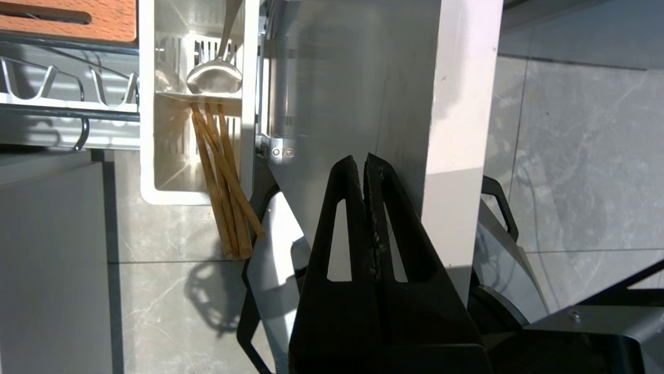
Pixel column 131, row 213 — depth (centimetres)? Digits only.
79.4

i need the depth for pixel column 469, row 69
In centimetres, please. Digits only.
10.5

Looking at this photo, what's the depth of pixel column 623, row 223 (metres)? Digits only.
1.270

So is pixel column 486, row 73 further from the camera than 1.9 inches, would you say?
Yep

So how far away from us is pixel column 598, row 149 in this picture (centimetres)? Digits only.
113.9

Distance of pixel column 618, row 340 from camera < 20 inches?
Yep

